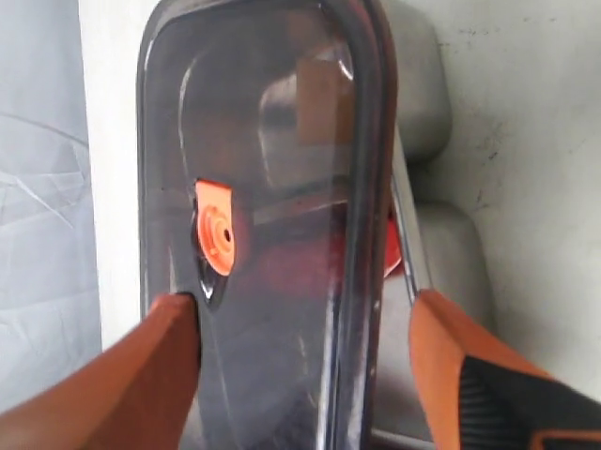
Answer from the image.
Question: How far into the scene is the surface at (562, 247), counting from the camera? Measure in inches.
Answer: about 6.3 inches

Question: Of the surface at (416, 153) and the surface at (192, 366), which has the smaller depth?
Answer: the surface at (192, 366)

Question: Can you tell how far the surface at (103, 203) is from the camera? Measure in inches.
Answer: about 19.9 inches

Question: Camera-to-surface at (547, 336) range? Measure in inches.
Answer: about 6.6 inches

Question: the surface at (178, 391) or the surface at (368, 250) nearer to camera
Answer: the surface at (178, 391)

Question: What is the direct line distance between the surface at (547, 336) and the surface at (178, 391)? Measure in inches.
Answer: about 5.2 inches

